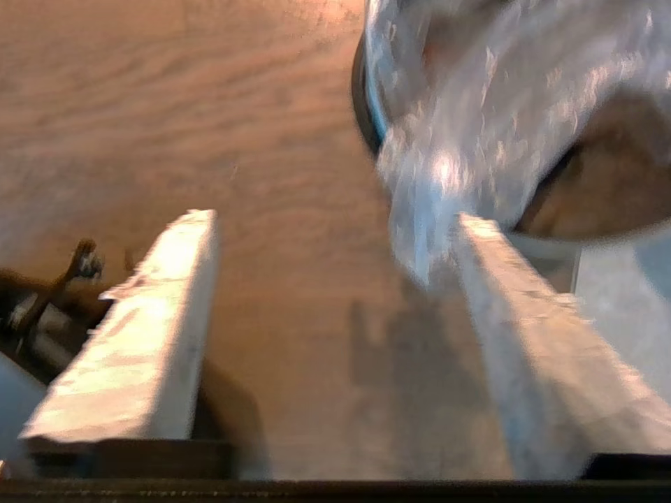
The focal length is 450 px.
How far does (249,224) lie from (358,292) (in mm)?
157

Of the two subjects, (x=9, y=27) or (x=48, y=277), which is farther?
(x=48, y=277)

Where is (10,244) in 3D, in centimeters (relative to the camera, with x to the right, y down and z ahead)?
(-44.9, -1.0, 58.6)

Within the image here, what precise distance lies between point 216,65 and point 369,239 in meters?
0.267

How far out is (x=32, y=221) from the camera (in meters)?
0.573

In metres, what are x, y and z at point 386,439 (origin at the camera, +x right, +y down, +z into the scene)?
(0.066, 0.252, 0.606)

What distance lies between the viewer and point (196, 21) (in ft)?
1.614

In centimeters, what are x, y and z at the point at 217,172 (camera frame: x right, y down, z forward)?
(-14.3, -9.5, 53.3)

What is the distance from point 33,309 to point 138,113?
0.855ft

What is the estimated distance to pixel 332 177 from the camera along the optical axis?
0.526 meters

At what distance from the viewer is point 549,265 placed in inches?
20.98

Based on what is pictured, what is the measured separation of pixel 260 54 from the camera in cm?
49.7

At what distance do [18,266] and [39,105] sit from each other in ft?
0.745

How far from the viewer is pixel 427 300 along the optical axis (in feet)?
1.823

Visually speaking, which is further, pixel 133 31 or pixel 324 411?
pixel 324 411

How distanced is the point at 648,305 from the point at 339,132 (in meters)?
0.402

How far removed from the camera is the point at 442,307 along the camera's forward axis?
0.556 meters

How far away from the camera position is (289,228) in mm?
545

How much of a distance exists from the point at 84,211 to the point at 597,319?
643 millimetres

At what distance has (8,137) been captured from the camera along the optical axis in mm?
542
